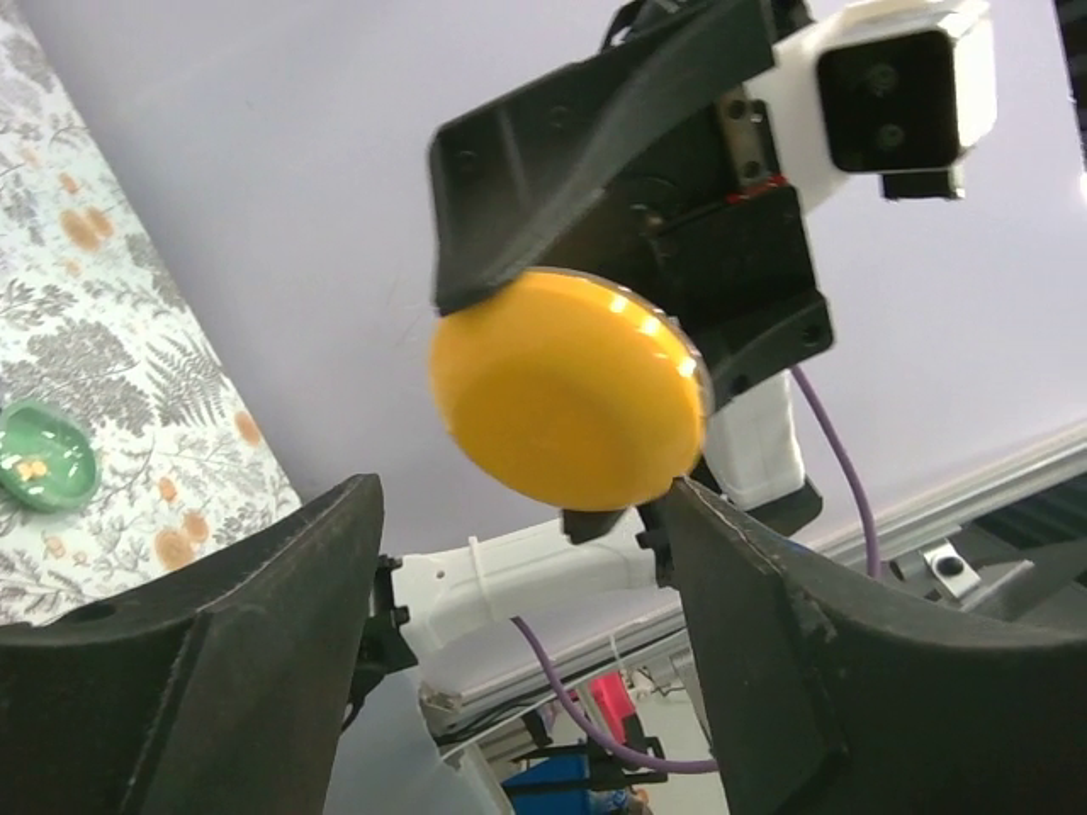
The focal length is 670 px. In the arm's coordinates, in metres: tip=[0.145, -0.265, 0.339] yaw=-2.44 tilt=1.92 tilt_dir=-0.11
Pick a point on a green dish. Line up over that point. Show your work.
Green dish: at (46, 457)
Where the gripper would land: (524, 494)
Gap right in the image: about -0.121 m
Gap up in the image: about 0.271 m
Image right, in the arm's axes = (cos(yaw), sin(yaw)) = (cos(-2.44), sin(-2.44)) = (-0.764, -0.645)
Image up, in the arm's axes = (-sin(yaw), cos(yaw)) = (0.645, -0.764)
Move = gap right * image right + gap up * image up = -0.121 * (-0.764, -0.645) + 0.271 * (0.645, -0.764) = (0.267, -0.129) m
Goal = tip + move = (0.145, -0.265) + (0.267, -0.129) = (0.412, -0.394) m
Distance to move = sqrt(0.267^2 + (-0.129)^2) = 0.297 m
Already lined up (within 0.02 m)? 0.297 >= 0.02, so no
